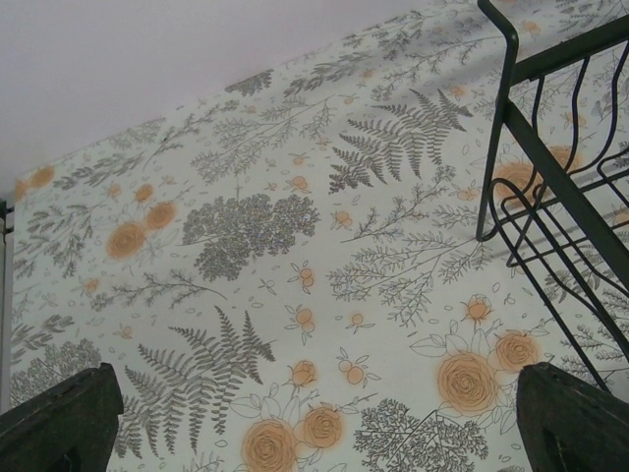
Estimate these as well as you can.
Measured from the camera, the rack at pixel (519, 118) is 205 mm away.
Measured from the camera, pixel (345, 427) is 297 mm away.
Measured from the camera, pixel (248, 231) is 389 mm away.
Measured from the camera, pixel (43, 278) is 406 mm away.
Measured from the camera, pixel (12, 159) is 464 mm away.
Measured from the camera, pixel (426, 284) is 335 mm away.
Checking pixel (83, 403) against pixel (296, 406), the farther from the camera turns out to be pixel (296, 406).
